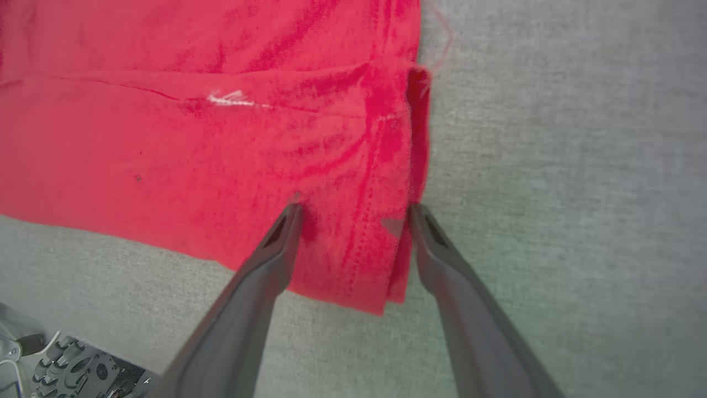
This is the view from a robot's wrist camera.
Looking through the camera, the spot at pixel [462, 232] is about ninety-eight millimetres away.
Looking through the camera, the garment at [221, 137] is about one hundred twenty-one millimetres away.
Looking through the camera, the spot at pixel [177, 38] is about one hundred twenty-seven millimetres away.
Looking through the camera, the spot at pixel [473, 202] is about ninety-seven millimetres away.
